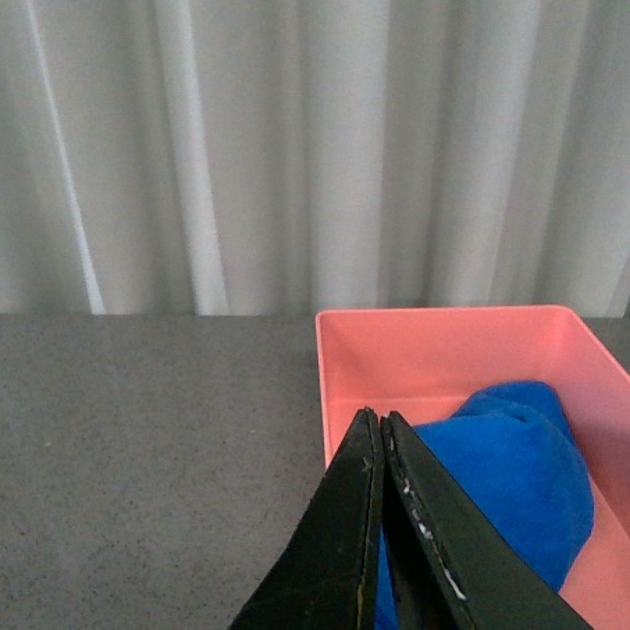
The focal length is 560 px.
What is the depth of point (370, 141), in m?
0.585
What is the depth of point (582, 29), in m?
0.549
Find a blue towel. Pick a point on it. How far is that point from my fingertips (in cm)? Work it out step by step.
Where the fingertips would meet: pixel (363, 428), depth ~ 10.0 cm
Blue towel: pixel (509, 449), depth ~ 35.8 cm
Forward = object depth - fingertip depth = 35.8 - 10.0 = 25.8 cm
Right of the fingertips ~ 11.5 cm
Down from the fingertips ~ 7.2 cm
Total distance = sqrt(forward**2 + right**2 + down**2) = sqrt(25.8**2 + 11.5**2 + 7.2**2) = 29.2 cm
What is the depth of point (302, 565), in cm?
6.4
